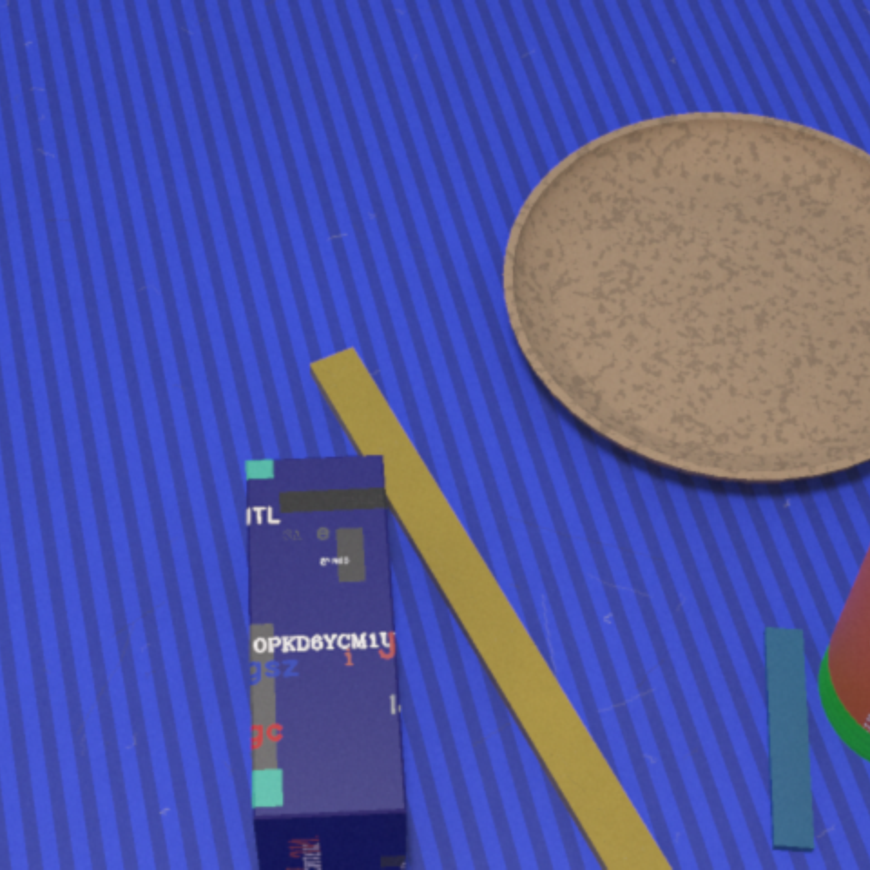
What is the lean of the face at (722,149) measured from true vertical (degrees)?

58

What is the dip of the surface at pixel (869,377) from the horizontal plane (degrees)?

0

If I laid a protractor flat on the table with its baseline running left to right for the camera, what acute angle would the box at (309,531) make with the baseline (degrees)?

86

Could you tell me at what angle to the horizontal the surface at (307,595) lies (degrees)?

0

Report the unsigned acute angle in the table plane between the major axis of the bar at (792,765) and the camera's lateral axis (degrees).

87

